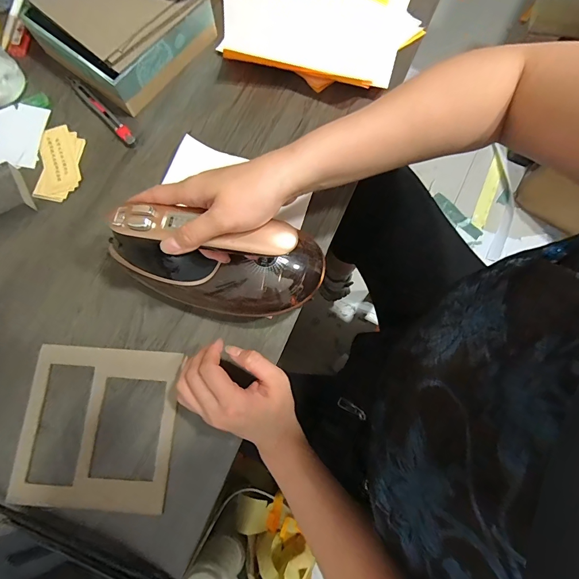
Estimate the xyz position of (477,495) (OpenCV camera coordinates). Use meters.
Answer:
(0.114, 0.125, 0.215)

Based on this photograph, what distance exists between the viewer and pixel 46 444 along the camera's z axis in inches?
15.37

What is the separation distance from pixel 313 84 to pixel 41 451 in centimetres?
56.6

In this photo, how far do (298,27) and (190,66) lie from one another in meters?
0.199

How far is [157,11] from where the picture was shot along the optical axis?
448mm

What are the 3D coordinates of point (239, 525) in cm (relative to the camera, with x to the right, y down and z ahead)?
(-10.7, 50.6, 75.7)

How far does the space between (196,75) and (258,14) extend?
0.154 metres

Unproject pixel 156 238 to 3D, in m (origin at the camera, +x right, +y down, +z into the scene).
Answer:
(-0.118, -0.046, 0.314)

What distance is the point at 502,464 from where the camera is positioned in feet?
0.678

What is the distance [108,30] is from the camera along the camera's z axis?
1.433ft

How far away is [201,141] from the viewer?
1.560ft

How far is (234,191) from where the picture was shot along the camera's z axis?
10.91 inches

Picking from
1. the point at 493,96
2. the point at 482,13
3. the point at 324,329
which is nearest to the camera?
the point at 493,96

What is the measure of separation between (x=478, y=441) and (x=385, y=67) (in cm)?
60.3

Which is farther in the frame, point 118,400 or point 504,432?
point 118,400

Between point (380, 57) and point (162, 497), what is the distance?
27.85 inches

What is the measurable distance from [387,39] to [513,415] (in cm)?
59.7

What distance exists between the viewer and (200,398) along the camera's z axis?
1.087 feet

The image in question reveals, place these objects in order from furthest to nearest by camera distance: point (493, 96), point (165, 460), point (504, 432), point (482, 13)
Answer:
1. point (482, 13)
2. point (165, 460)
3. point (493, 96)
4. point (504, 432)

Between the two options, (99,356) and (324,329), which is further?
(324,329)

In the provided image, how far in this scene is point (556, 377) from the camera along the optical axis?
0.191 m

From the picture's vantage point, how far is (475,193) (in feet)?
3.993

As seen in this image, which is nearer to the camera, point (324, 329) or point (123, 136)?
point (123, 136)
